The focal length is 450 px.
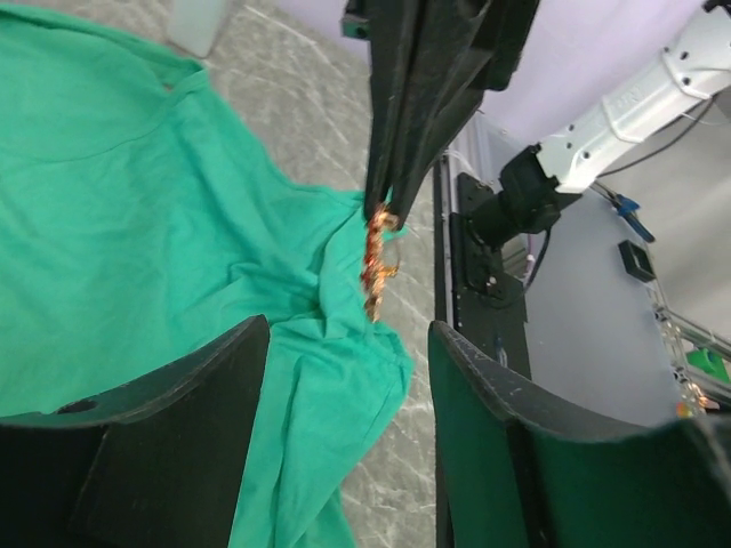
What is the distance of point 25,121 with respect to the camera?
0.356m

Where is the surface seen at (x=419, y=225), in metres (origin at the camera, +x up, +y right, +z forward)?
(0.066, 0.072, 0.576)

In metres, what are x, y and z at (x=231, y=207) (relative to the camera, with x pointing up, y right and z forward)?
(0.062, -0.119, 0.400)

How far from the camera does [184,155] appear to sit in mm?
418

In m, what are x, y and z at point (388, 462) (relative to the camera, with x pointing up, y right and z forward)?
(-0.169, 0.023, 0.404)

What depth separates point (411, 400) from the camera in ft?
1.471

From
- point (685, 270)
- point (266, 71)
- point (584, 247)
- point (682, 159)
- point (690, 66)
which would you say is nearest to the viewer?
point (690, 66)

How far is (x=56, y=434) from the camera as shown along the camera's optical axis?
0.050m

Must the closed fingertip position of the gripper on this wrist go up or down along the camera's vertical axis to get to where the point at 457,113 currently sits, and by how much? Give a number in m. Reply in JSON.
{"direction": "up", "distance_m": 0.087}

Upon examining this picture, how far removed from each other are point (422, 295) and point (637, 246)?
24.48 inches

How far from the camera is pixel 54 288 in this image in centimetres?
31.4

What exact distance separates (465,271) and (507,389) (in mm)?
495

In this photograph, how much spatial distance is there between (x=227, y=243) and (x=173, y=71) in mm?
199

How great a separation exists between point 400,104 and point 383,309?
0.341m

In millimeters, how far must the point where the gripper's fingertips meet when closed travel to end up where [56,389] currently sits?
240

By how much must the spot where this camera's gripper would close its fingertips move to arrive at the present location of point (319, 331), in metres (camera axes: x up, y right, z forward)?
(-0.028, -0.032, 0.226)

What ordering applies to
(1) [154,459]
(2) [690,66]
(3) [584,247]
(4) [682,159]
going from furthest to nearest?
(4) [682,159]
(3) [584,247]
(2) [690,66]
(1) [154,459]

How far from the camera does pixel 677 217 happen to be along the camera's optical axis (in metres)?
1.102

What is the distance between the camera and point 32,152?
0.348 m

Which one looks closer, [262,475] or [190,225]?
[262,475]

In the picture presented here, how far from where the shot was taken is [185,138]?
1.366ft

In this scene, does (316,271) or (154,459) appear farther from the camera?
(316,271)

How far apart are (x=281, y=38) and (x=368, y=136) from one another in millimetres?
174

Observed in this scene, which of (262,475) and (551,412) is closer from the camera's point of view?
(551,412)

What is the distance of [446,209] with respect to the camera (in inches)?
24.38

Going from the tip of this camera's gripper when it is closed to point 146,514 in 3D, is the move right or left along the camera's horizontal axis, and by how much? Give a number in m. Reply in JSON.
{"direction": "left", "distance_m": 0.029}

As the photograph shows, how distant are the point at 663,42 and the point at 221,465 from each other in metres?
0.862
